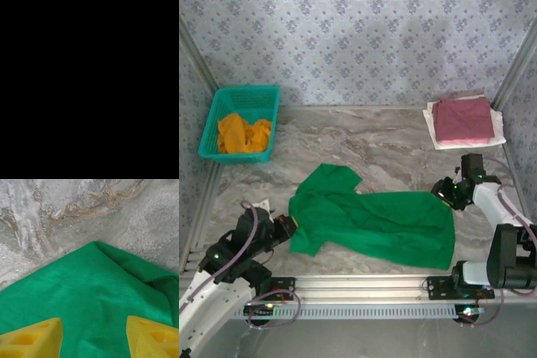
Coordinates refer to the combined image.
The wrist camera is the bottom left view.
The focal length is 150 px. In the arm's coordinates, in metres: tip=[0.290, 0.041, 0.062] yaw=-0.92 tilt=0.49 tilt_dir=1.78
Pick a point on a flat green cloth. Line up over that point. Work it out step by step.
Flat green cloth: at (85, 291)
Spot straight below the gripper: (112, 299)
Error right in the image ≈ -0.028 m
Error up in the image ≈ 0.003 m
Image right, in the arm's axes = (cos(yaw), sin(yaw)) = (cos(-0.92), sin(-0.92)) = (0.606, -0.796)
Image up, in the arm's axes = (-sin(yaw), cos(yaw)) = (0.796, 0.606)
Move = error right * image right + error up * image up = -0.028 * (0.606, -0.796) + 0.003 * (0.796, 0.606) = (-0.015, 0.024) m
New position = tip + move = (0.290, 0.041) + (-0.015, 0.024) = (0.275, 0.065) m
Distance to move = sqrt((-0.015)^2 + 0.024^2) = 0.028 m
Lined up already (within 0.02 m)? 0.028 >= 0.02, so no
